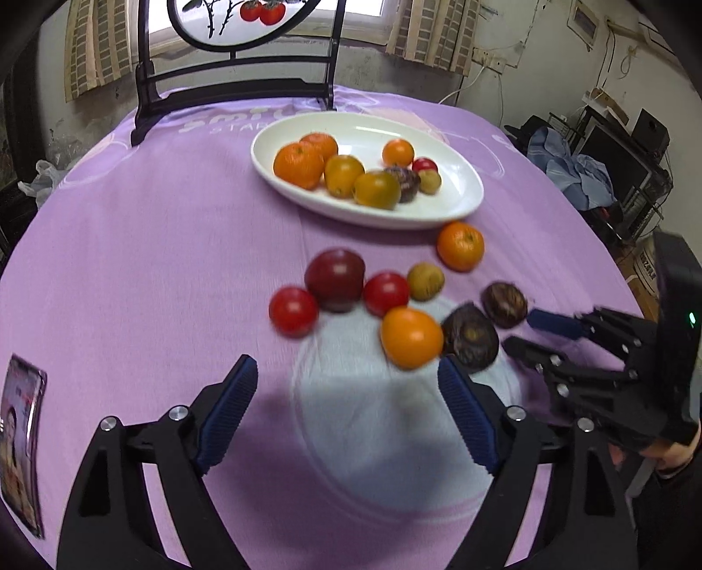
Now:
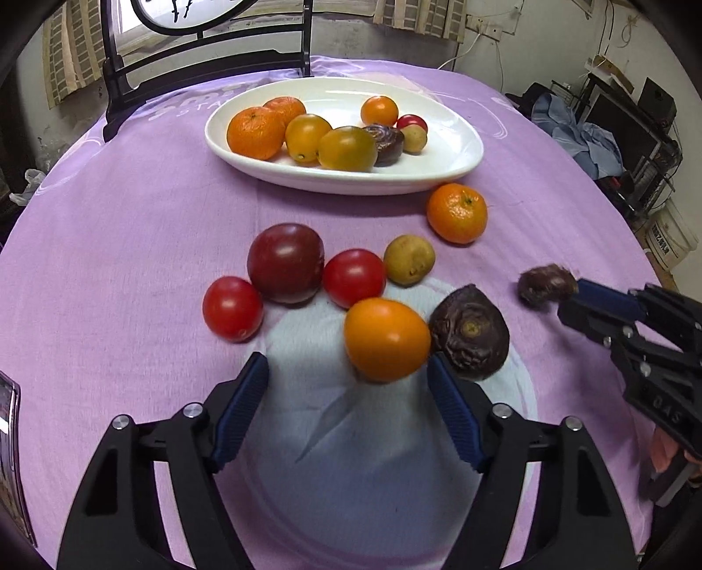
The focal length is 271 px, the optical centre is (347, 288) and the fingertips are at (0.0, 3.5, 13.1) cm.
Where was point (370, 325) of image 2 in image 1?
[401, 327]
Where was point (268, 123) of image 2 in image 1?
[311, 158]
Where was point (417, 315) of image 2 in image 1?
[434, 322]
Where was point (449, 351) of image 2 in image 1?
[457, 351]
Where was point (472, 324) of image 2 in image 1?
[472, 331]
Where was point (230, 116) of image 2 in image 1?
[274, 145]
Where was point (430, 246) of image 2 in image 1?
[441, 272]
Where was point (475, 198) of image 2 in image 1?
[475, 235]
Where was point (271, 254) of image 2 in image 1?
[328, 271]
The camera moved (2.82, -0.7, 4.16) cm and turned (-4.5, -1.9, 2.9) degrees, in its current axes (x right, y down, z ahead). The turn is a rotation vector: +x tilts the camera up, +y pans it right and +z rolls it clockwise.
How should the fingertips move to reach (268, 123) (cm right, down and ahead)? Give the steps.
Same point in image 1: (311, 158)
Lens distortion: too large to triangulate
Depth by eye ~ 16.7 cm
Right of the camera ~ -5.8 cm
Down from the camera ~ -12.2 cm
From the fingertips = (right, down, depth) - fingertips = (-5.8, -12.2, 16.7) - (0.0, 3.5, 13.1) = (-5.8, -15.7, 3.6) cm
Between the fingers? no
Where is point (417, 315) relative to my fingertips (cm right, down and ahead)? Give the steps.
Same point in image 1: (434, 322)
Lens distortion: too large to triangulate
Depth by eye ~ 11.3 cm
Right of the camera = (x - centre x) * depth / focal length = (417 - 347) * 11.3 / 271 = 2.9 cm
Down from the camera = (y - centre y) * depth / focal length = (315 - 288) * 11.3 / 271 = 1.1 cm
From the fingertips = (right, down, depth) - fingertips = (2.9, 1.1, 11.3) - (0.0, 3.5, 13.1) = (2.9, -2.4, -1.8) cm
Between the fingers? no
